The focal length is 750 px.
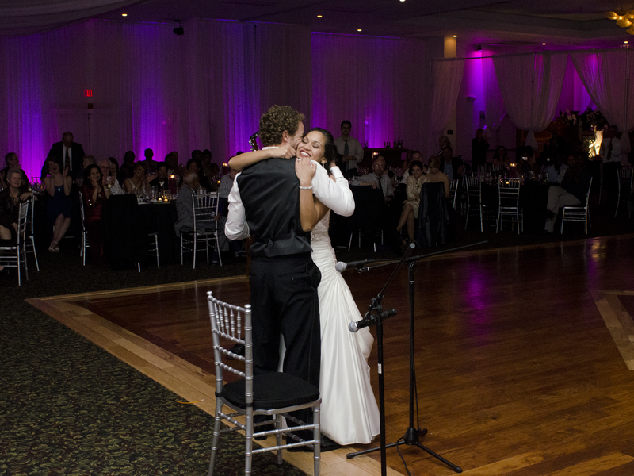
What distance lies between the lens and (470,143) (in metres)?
18.0

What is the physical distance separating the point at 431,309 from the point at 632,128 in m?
10.7

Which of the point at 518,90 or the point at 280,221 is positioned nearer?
the point at 280,221

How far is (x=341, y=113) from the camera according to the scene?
16158 mm

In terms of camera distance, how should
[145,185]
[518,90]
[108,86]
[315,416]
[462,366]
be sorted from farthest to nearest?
[518,90], [108,86], [145,185], [462,366], [315,416]

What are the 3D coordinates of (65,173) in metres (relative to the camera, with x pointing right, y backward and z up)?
(-3.24, -9.65, 0.83)

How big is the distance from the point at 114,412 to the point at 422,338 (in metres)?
2.25

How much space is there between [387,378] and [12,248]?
186 inches

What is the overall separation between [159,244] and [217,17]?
20.5 ft

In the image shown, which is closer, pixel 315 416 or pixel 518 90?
pixel 315 416

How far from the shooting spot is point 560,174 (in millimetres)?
11340

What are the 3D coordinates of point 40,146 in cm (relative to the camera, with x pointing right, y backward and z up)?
(-497, -1343, 164)

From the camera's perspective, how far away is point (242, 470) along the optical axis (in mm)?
3087

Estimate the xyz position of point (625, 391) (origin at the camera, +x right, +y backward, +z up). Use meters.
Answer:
(1.66, -4.05, -0.83)

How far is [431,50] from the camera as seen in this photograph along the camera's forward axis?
1676 centimetres

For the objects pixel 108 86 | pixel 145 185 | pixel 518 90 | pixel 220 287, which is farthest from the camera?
pixel 518 90

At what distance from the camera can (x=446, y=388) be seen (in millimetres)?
4112

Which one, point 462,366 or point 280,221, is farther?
point 462,366

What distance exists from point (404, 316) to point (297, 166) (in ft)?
9.91

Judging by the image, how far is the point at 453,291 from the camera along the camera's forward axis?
6781mm

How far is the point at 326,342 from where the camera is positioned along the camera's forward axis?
3.20 meters

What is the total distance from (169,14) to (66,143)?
2.97m

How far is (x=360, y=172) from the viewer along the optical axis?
11.1m
